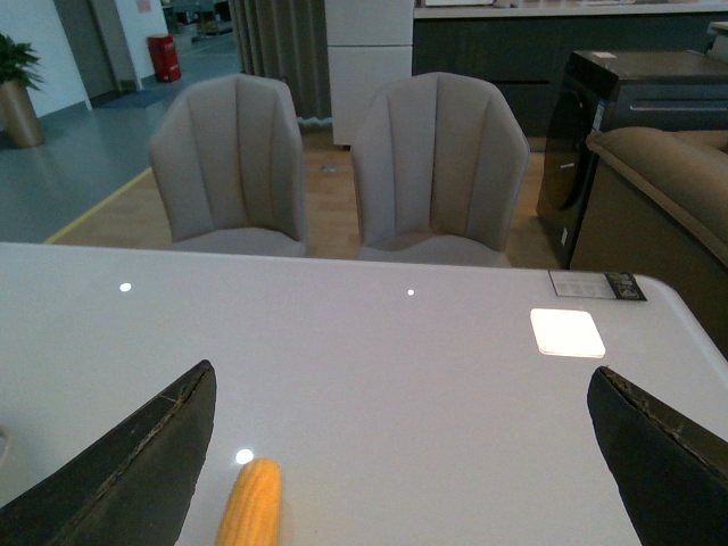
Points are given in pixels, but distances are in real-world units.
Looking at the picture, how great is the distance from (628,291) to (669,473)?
0.750m

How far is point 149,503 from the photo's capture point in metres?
0.074

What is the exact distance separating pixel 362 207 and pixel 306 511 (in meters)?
1.003

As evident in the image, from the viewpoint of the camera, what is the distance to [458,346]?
0.629 m

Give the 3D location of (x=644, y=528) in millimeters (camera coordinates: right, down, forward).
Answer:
(52, 47, 84)

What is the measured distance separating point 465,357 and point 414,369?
0.074m

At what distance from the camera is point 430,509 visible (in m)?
0.429

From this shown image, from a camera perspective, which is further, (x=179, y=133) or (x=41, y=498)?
(x=179, y=133)

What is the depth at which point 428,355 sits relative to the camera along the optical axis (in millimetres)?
614

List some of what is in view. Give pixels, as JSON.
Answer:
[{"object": "dark sofa", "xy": [672, 193]}]

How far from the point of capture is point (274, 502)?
0.389 metres

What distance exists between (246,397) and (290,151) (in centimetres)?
88.9

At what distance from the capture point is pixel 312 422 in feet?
1.689

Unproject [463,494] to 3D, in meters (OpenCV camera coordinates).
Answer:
(0.097, 0.212, 0.442)

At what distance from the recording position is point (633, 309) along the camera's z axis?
27.29 inches

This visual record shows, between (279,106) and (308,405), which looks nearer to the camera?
(308,405)

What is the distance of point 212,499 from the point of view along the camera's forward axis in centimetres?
42.7

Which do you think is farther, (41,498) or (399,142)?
(399,142)
